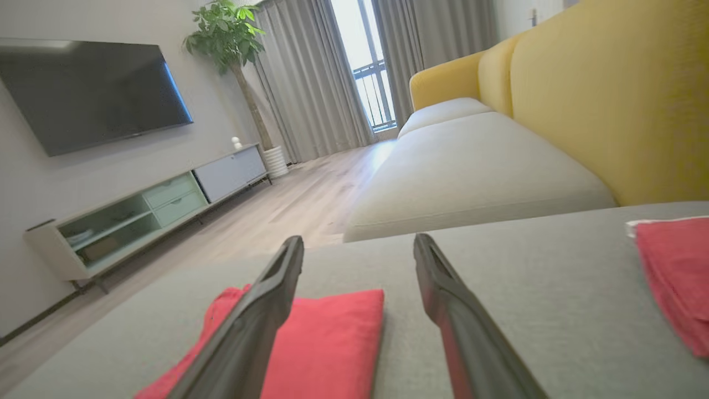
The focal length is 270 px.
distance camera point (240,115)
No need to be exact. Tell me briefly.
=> Looks like 3.3m.
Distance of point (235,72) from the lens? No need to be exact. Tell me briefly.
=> Close to 3.1m.
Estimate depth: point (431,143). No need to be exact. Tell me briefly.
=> About 1.0m.
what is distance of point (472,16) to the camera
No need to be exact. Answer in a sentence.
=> The depth is 2.9m.
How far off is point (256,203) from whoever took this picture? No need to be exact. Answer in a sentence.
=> I'd say 2.6m.
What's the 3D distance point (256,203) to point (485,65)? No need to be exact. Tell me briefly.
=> Roughly 2.2m.
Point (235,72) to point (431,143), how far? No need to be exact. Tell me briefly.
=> approx 3.0m
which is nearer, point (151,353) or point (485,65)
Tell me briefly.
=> Looks like point (151,353).
